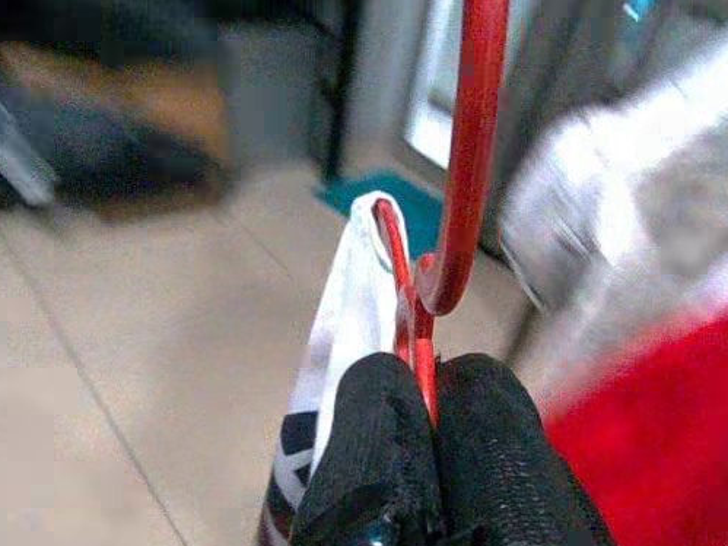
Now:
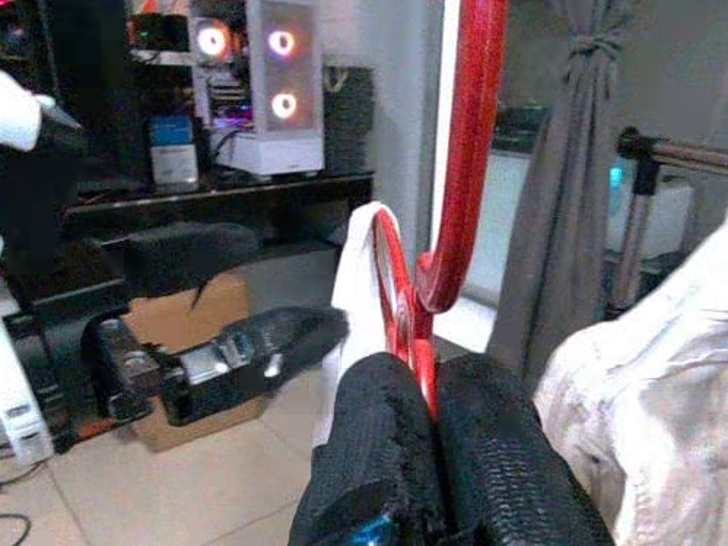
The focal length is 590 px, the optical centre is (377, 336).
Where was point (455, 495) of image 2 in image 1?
on the gripper
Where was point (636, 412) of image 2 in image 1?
[628, 201]
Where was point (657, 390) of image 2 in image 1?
[652, 184]
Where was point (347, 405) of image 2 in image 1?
on the gripper
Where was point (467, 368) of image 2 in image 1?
on the gripper
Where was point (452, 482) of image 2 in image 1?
on the gripper
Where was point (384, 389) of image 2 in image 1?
on the gripper
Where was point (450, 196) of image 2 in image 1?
on the gripper
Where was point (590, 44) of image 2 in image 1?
out of view
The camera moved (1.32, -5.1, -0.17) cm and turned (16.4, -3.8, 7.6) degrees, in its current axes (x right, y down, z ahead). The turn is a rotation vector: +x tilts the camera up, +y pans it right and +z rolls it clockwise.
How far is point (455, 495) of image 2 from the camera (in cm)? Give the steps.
Match in image 1: it moves with the camera, so can't triangulate
Estimated depth ≈ 6.7 cm
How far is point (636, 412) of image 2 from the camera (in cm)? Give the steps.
Match in image 1: (628, 201)
Lens distortion: small
With the camera's turn undone = (628, 201) rotated by (-16.4, 3.8, -7.6) degrees = (658, 336)
Parallax in y = 336 - 412 = -76 px
Pixels from centre = 336 - 336 = 0 px
Depth = (focal length · move down - pixels from centre · move ahead) / parallax = (590 · (-5.1) - 0 · (-0.17)) / (-76) = (-3009 - 0) / (-76) = -3009 / (-76) = 39.6 cm
